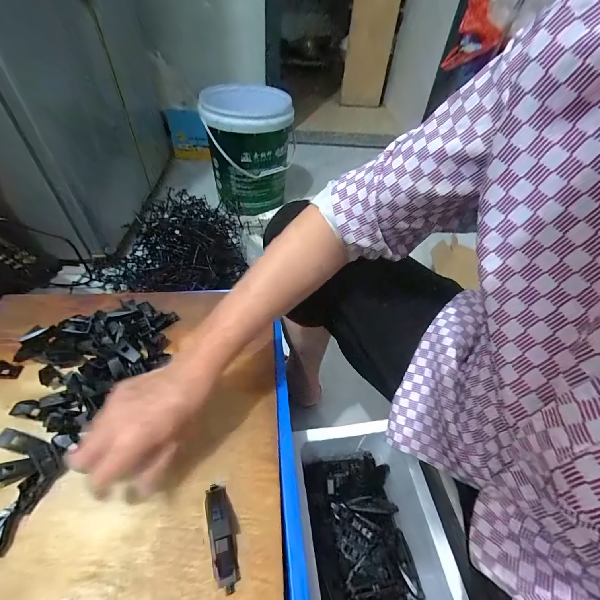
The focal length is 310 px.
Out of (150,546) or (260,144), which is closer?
(150,546)

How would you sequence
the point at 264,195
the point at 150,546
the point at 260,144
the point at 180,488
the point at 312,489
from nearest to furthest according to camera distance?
the point at 150,546 < the point at 180,488 < the point at 312,489 < the point at 260,144 < the point at 264,195

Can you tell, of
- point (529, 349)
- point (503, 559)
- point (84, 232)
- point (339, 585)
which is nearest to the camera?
point (529, 349)

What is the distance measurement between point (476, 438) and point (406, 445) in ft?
0.28

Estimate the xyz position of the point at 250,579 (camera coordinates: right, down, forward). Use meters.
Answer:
(-0.044, 0.248, 0.277)

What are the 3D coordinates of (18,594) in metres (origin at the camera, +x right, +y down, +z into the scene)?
(-0.235, 0.245, 0.261)

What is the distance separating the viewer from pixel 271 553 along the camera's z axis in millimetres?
294

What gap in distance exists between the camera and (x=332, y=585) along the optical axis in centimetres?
44.9

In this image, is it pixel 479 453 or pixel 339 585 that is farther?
pixel 339 585

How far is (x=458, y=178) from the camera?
0.784 feet

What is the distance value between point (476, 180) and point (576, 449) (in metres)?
0.18

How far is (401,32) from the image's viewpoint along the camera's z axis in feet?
5.23

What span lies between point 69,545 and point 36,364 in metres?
0.22

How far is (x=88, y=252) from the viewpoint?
91.8cm

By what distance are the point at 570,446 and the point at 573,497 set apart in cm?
2.6

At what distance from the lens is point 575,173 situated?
0.18 m

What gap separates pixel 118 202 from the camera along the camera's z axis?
102.8 centimetres

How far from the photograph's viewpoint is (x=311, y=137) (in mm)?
1615

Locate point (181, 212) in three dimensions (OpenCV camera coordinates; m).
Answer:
(-0.312, -0.231, 0.825)

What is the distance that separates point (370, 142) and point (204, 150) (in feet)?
2.76

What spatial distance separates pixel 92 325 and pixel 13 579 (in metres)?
0.25

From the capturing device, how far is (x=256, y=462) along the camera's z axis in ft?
1.11

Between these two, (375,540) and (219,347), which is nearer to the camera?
(219,347)
